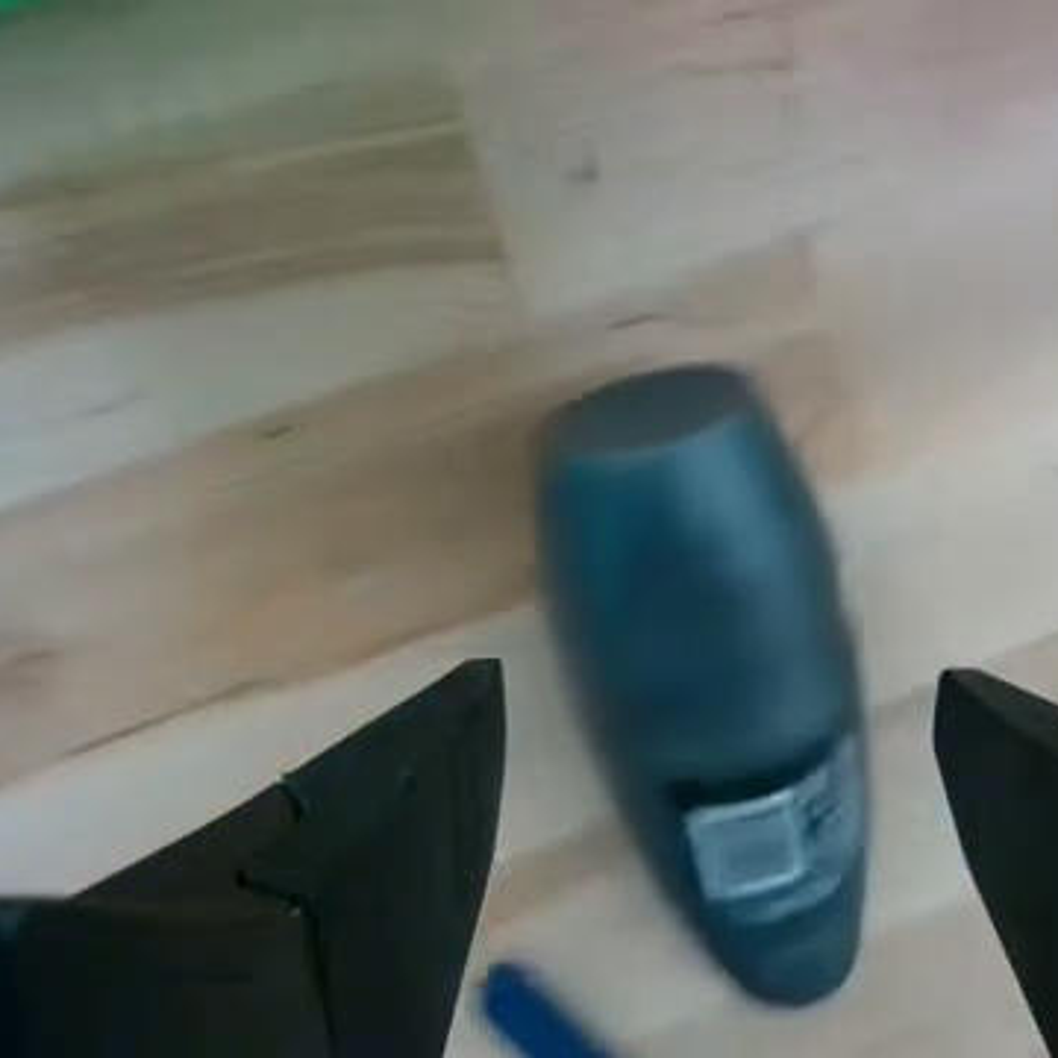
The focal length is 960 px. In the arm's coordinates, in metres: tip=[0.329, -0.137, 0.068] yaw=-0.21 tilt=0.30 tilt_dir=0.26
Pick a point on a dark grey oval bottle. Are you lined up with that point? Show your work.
Dark grey oval bottle: pixel (683, 542)
Where the gripper would land: (670, 646)
Gap right in the image ≈ 0.001 m
Gap up in the image ≈ 0.015 m
Image right, in the arm's axes = (cos(yaw), sin(yaw)) = (cos(-0.21), sin(-0.21)) = (0.978, -0.208)
Image up, in the arm's axes = (-sin(yaw), cos(yaw)) = (0.208, 0.978)
Move = gap right × image right + gap up × image up = 0.001 × (0.978, -0.208) + 0.015 × (0.208, 0.978) = (0.004, 0.014) m
Target = tip + move = (0.329, -0.137) + (0.004, 0.014) = (0.333, -0.123) m
Distance to move = √(0.004² + 0.014²) = 0.015 m
Lined up (within 0.02 m)? 0.015 < 0.02, so yes
